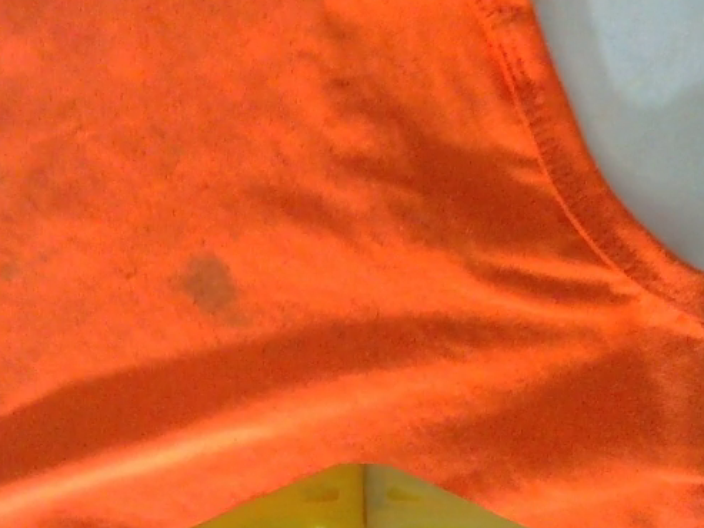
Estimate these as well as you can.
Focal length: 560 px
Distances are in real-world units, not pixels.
Prompt: how far apart the point at (226, 296) and the point at (637, 371)
Roughly is fine.
Response: 144 mm

Prompt: depth from camera for the point at (663, 186)
Roughly is fine.
Response: 165 mm

Prompt: Work out how far the point at (423, 53) is from the camera's viewpoint. Roughly is fine.
Response: 171 mm

Prompt: I'm wondering how far the point at (366, 503) is from the point at (663, 186). Roughly is fine.
Response: 139 mm

Prompt: what is distance of the point at (154, 455) to the camera
Roughly is fine.
Response: 234 mm

